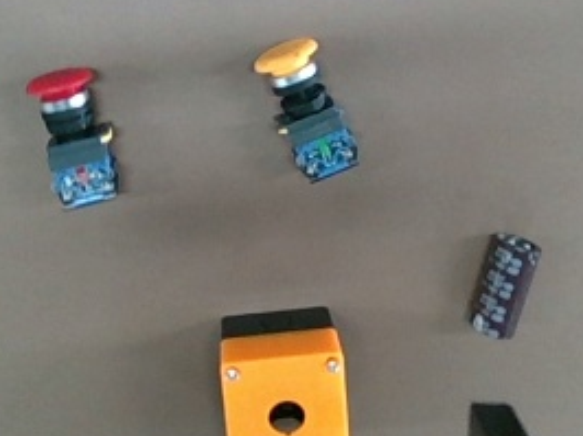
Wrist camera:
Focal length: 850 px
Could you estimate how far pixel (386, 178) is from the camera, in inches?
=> Pixel (386, 178) sits 21.2 in from the camera.
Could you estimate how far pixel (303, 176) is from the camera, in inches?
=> Pixel (303, 176) sits 21.0 in from the camera.
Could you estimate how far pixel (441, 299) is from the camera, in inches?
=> Pixel (441, 299) sits 22.5 in from the camera.
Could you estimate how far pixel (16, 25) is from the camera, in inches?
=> Pixel (16, 25) sits 19.2 in from the camera.
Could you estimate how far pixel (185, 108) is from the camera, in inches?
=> Pixel (185, 108) sits 20.2 in from the camera.
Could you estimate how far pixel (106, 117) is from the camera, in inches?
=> Pixel (106, 117) sits 20.1 in from the camera.
